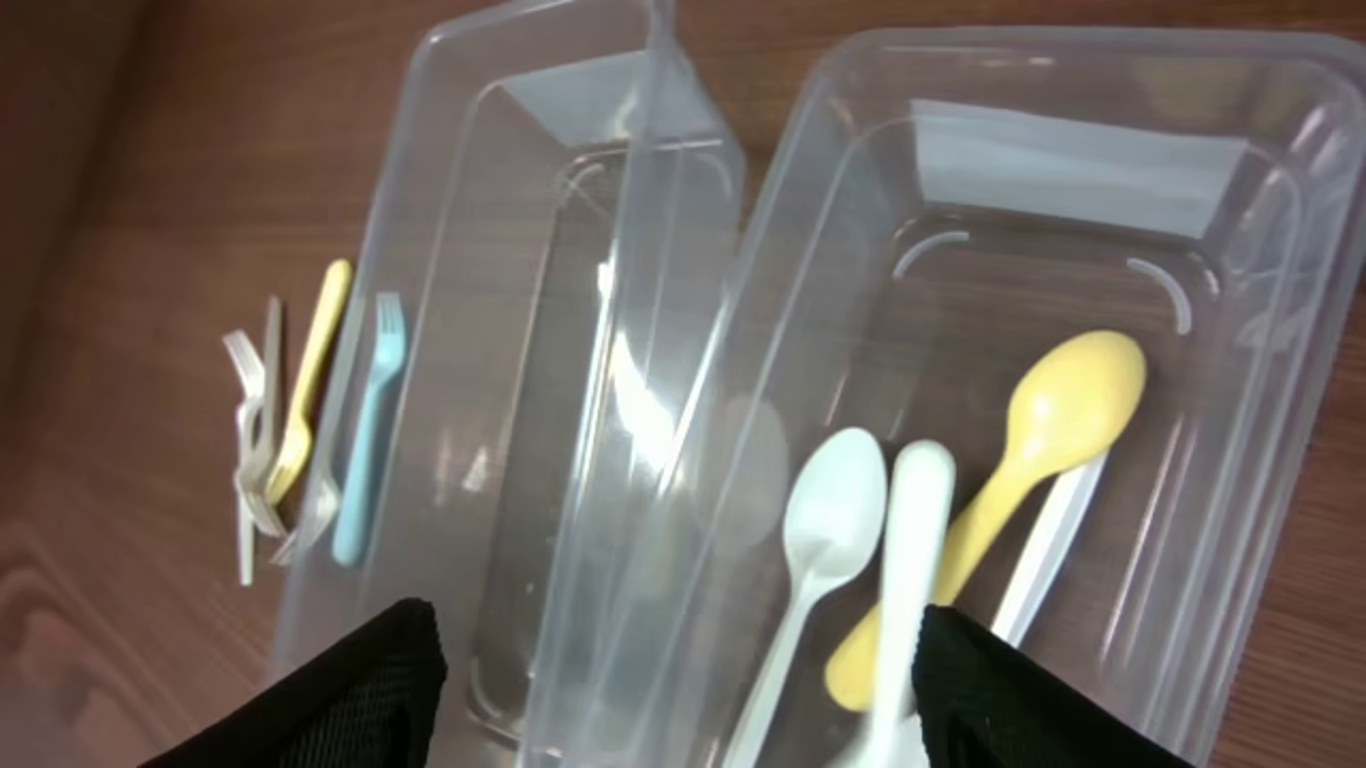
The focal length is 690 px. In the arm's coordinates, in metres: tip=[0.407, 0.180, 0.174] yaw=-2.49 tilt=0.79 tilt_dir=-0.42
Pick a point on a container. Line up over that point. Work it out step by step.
Container: at (1040, 184)
Spot straight below the gripper: (882, 589)
Offset right in the picture ≈ 0.062 m
Offset up in the picture ≈ 0.131 m
Picture right, in the arm's axes = (cos(yaw), sin(yaw)) = (cos(-2.49), sin(-2.49)) = (-0.795, -0.606)
Picture up, in the arm's axes = (-sin(yaw), cos(yaw)) = (0.606, -0.795)
Move = offset right * picture right + offset up * picture up = 0.062 * (-0.795, -0.606) + 0.131 * (0.606, -0.795) = (0.030, -0.142) m
Goal = tip + move = (0.407, 0.180) + (0.030, -0.142) = (0.437, 0.038) m
Distance to move = sqrt(0.030^2 + (-0.142)^2) = 0.145 m
Lined up before the move (within 0.02 m)? 0.145 >= 0.02, so no
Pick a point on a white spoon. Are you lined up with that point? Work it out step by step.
White spoon: at (837, 502)
Spot straight below the gripper: (882, 589)
Offset right in the picture ≈ -0.016 m
Offset up in the picture ≈ 0.030 m
Picture right, in the arm's axes = (cos(yaw), sin(yaw)) = (cos(-2.49), sin(-2.49)) = (-0.795, -0.606)
Picture up, in the arm's axes = (-sin(yaw), cos(yaw)) = (0.606, -0.795)
Move = offset right * picture right + offset up * picture up = -0.016 * (-0.795, -0.606) + 0.030 * (0.606, -0.795) = (0.031, -0.014) m
Goal = tip + move = (0.407, 0.180) + (0.031, -0.014) = (0.438, 0.166) m
Distance to move = sqrt(0.031^2 + (-0.014)^2) = 0.034 m
Lined up (within 0.02 m)? 0.034 >= 0.02, so no
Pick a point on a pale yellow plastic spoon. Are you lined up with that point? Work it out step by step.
Pale yellow plastic spoon: at (1074, 402)
Spot straight below the gripper: (882, 589)
Offset right in the picture ≈ 0.065 m
Offset up in the picture ≈ 0.060 m
Picture right, in the arm's axes = (cos(yaw), sin(yaw)) = (cos(-2.49), sin(-2.49)) = (-0.795, -0.606)
Picture up, in the arm's axes = (-sin(yaw), cos(yaw)) = (0.606, -0.795)
Move = offset right * picture right + offset up * picture up = 0.065 * (-0.795, -0.606) + 0.060 * (0.606, -0.795) = (-0.015, -0.087) m
Goal = tip + move = (0.407, 0.180) + (-0.015, -0.087) = (0.392, 0.093) m
Distance to move = sqrt((-0.015)^2 + (-0.087)^2) = 0.088 m
Lined up (within 0.02 m)? 0.088 >= 0.02, so no
